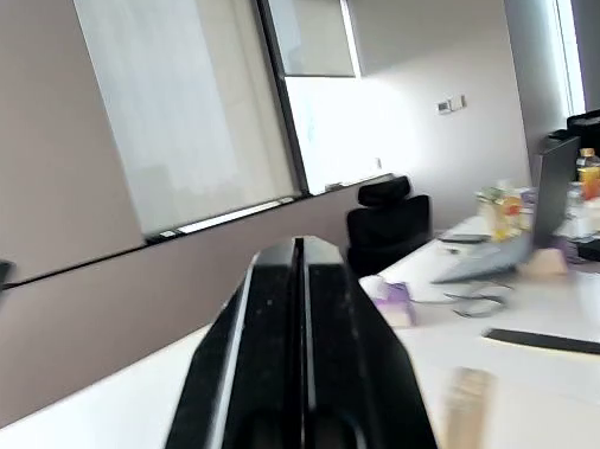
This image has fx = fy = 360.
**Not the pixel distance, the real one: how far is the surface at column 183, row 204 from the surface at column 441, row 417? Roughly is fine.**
1.5 metres

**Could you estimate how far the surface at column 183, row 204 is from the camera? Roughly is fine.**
1.7 metres

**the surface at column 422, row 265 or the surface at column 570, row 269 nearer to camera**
The surface at column 570, row 269

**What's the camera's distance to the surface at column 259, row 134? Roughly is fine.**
2.0 metres

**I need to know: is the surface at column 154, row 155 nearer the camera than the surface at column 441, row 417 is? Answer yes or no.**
No

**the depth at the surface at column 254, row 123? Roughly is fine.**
2.0 metres

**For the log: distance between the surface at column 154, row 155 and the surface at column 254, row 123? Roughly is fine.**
0.6 metres

